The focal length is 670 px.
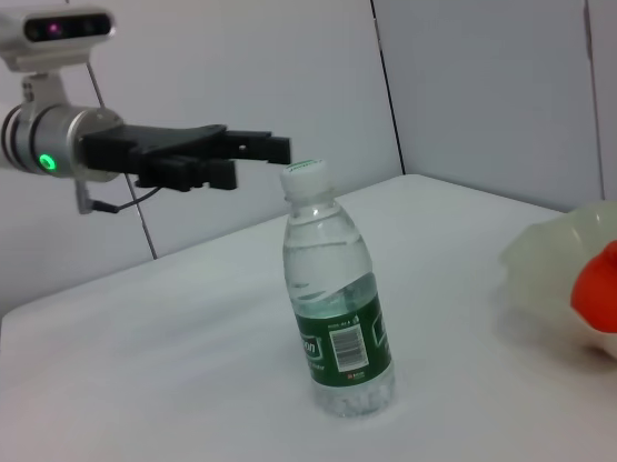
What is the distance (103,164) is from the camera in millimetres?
489

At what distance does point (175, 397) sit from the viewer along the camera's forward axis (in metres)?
0.565

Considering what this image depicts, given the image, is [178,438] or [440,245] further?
[440,245]

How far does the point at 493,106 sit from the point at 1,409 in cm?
62.1

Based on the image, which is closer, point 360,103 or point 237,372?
point 237,372

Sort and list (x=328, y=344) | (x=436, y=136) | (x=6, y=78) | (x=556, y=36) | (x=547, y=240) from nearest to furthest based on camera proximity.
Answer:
(x=328, y=344)
(x=547, y=240)
(x=556, y=36)
(x=6, y=78)
(x=436, y=136)

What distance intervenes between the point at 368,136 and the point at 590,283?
1.970 feet

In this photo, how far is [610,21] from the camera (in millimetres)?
616

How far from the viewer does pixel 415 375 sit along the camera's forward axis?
0.510 metres

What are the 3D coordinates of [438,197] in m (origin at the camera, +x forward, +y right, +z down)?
(0.913, 0.177, -0.046)

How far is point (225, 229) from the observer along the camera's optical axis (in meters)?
0.970

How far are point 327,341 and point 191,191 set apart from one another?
532 millimetres

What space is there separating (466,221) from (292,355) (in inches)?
12.53

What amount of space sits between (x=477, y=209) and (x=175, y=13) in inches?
17.93

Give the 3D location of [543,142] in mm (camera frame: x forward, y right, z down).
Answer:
(758, 264, -100)

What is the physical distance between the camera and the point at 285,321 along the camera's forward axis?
653 millimetres

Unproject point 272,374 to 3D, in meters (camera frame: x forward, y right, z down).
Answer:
(0.562, -0.030, 0.121)

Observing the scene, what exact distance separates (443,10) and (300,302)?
1.748ft

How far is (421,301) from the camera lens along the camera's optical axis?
62.7 cm

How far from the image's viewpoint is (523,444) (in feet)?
1.341

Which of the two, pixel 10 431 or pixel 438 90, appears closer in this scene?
pixel 10 431

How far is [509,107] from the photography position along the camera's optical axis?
78.8cm

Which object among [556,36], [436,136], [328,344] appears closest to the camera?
[328,344]
